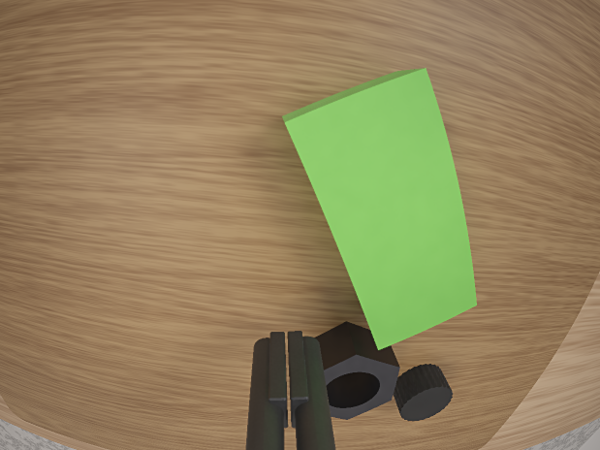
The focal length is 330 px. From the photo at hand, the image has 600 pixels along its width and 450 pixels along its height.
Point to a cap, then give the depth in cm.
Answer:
(422, 392), 13.7 cm

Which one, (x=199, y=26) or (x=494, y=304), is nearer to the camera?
(x=199, y=26)

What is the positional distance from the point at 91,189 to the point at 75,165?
0.011 metres

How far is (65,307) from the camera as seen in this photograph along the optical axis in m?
0.123

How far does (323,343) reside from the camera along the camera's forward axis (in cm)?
13.0

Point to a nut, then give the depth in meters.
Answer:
(356, 356), 0.116 meters

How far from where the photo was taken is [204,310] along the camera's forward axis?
127 mm

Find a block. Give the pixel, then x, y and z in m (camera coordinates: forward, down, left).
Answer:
[391,201], at (0.091, -0.007, -0.026)

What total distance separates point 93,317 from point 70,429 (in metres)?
0.128

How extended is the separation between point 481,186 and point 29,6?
0.608ft

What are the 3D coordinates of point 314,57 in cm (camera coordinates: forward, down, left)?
(9.4, -5.2, -0.5)

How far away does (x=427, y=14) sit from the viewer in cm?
9.0

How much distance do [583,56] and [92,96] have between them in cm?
19.9

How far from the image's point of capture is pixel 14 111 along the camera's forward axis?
0.088m

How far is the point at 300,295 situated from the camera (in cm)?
12.7

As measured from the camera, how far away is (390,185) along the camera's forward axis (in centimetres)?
9.0

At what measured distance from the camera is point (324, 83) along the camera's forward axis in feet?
0.321

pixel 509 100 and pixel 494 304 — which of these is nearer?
pixel 509 100

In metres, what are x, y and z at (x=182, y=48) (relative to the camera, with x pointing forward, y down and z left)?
(0.089, -0.055, 0.036)
